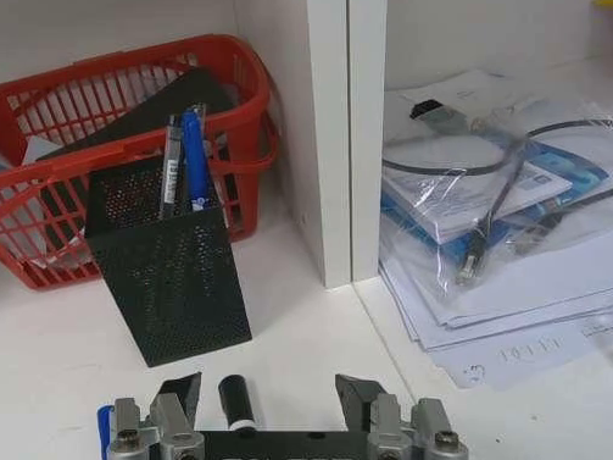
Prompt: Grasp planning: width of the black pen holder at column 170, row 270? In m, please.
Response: 0.070 m

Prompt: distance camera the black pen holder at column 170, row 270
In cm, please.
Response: 26.3 cm

